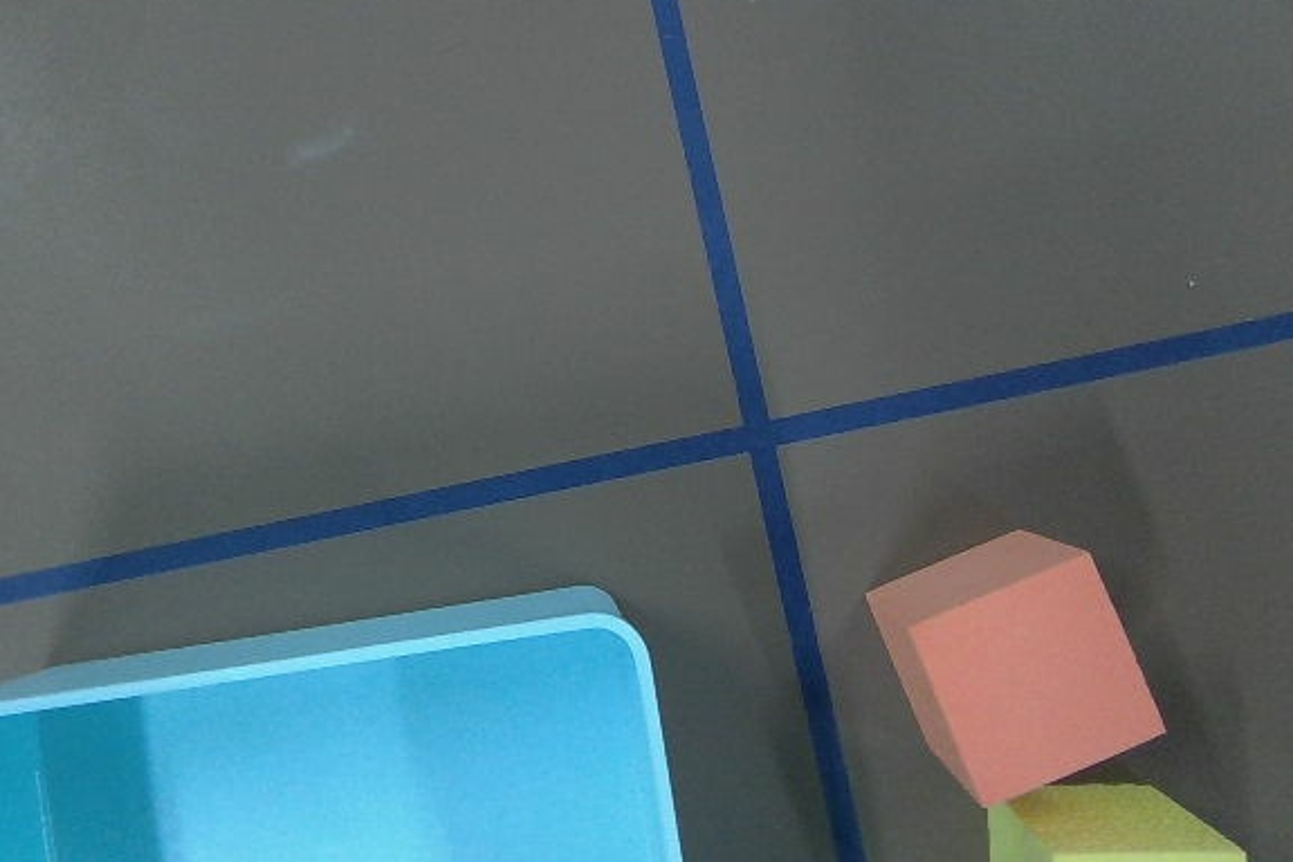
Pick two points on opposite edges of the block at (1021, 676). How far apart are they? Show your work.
Actual size ~ 8.0 cm
Edge pixels: (968, 550), (1063, 775)
Size in pixels = sqrt((1063 - 968)**2 + (775 - 550)**2) = 244 px
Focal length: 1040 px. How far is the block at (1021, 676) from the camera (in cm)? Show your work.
Distance from the camera = focal length * actual size / size in pixels = 1040 * 8.0 / 244 = 34.1 cm
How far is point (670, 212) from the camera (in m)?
0.400
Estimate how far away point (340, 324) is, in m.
0.403
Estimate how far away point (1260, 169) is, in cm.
39.3
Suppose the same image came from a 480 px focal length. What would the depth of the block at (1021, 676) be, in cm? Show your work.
Distance from the camera = focal length * actual size / size in pixels = 480 * 8.0 / 244 = 15.7 cm
